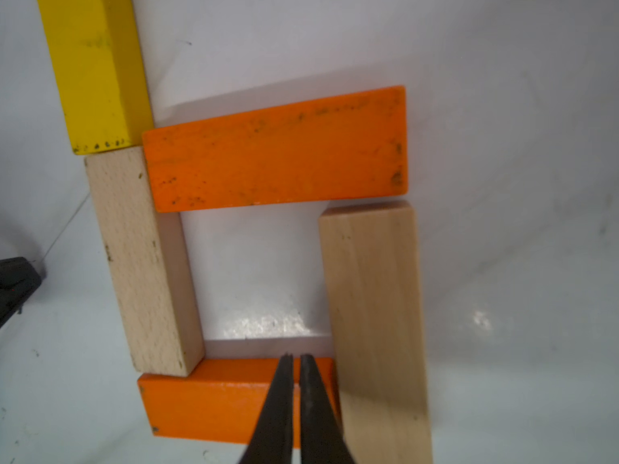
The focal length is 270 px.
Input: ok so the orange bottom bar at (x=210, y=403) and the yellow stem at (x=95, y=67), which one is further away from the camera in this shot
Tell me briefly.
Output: The orange bottom bar is further away.
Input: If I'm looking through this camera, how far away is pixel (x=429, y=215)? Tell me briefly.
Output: 9.5 cm.
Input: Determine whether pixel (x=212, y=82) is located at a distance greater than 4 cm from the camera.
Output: Yes
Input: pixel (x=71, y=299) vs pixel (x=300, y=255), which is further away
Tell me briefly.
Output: Pixel (x=71, y=299) lies farther out.
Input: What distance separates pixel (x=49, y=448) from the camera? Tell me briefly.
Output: 17.0 cm or so.
